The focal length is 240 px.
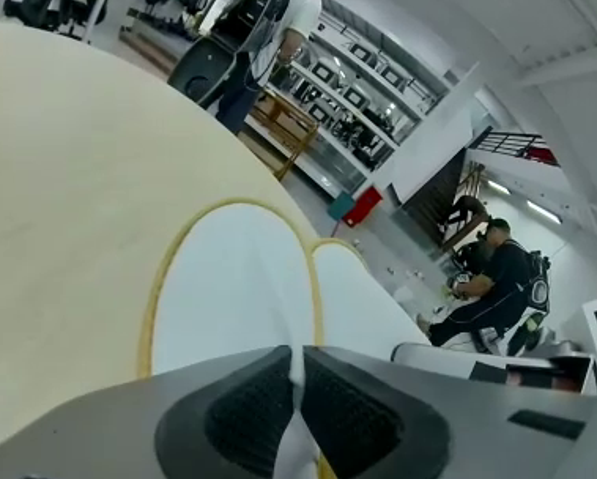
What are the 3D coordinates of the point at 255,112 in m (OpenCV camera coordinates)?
(-0.472, -1.410, 2.436)

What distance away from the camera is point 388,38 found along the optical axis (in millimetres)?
1991

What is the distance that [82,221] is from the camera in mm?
139

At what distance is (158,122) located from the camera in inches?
11.39

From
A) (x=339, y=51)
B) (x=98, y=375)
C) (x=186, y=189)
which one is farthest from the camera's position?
(x=339, y=51)

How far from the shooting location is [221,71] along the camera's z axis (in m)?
1.127

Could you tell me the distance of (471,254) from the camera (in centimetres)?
459.4

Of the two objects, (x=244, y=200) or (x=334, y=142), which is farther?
(x=334, y=142)

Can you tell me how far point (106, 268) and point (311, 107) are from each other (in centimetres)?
295.1

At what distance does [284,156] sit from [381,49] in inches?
69.28

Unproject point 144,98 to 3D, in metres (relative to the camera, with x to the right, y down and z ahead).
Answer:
(-0.246, -0.223, 0.306)

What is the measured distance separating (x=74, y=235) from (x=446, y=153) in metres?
5.570

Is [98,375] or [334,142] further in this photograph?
[334,142]

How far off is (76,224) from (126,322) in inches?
3.26

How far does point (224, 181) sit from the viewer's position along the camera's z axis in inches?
11.74

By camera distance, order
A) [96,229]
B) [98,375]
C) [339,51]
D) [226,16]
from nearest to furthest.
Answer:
[98,375]
[96,229]
[226,16]
[339,51]

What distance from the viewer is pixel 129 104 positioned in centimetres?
27.0

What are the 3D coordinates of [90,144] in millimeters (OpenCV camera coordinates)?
(-209, -94, 184)

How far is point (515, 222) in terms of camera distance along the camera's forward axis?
4637 mm

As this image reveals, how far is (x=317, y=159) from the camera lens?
3244 mm

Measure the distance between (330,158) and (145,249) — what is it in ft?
11.688

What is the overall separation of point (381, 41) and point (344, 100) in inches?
32.63

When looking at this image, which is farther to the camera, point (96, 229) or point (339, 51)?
point (339, 51)
